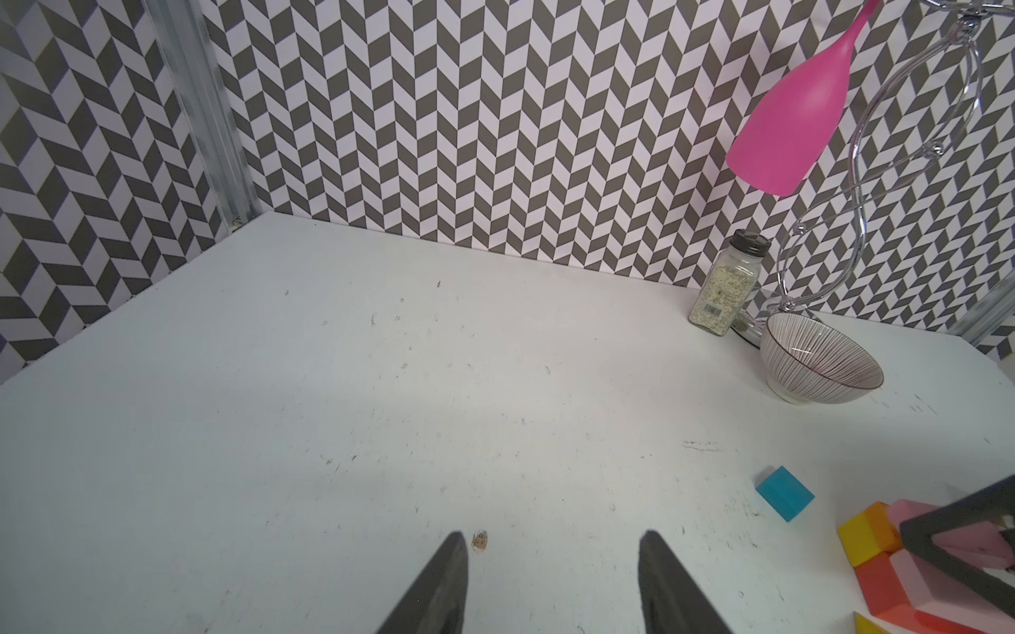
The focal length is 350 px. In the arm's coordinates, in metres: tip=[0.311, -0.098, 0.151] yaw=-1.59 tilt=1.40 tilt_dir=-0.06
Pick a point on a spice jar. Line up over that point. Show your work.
Spice jar: at (735, 273)
Going straight down, the gripper lands: below the image
Gap right in the image: about 0.238 m
Gap up in the image: about 0.335 m
Image right, in the arm's axes = (cos(yaw), sin(yaw)) = (cos(-1.59), sin(-1.59)) = (-0.019, -1.000)
Image up, in the arm's axes = (-sin(yaw), cos(yaw)) = (1.000, -0.019)
Move = gap right * image right + gap up * image up = 0.238 * (-0.019, -1.000) + 0.335 * (1.000, -0.019) = (0.330, -0.244) m
New position = tip + move = (0.311, -0.098) + (0.330, -0.244) = (0.641, -0.342) m
Distance to move = sqrt(0.330^2 + (-0.244)^2) = 0.410 m
Lined up before moving (within 0.02 m)? 0.410 >= 0.02, so no
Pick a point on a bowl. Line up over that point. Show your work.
Bowl: at (801, 373)
Going straight down, the gripper lands: below the image
Gap right in the image: about 0.271 m
Gap up in the image: about 0.216 m
Image right, in the arm's axes = (cos(yaw), sin(yaw)) = (cos(-1.59), sin(-1.59)) = (-0.019, -1.000)
Image up, in the arm's axes = (-sin(yaw), cos(yaw)) = (1.000, -0.019)
Move = gap right * image right + gap up * image up = 0.271 * (-0.019, -1.000) + 0.216 * (1.000, -0.019) = (0.211, -0.275) m
New position = tip + move = (0.311, -0.098) + (0.211, -0.275) = (0.522, -0.373) m
Distance to move = sqrt(0.211^2 + (-0.275)^2) = 0.347 m
Lined up before moving (within 0.02 m)? 0.347 >= 0.02, so no
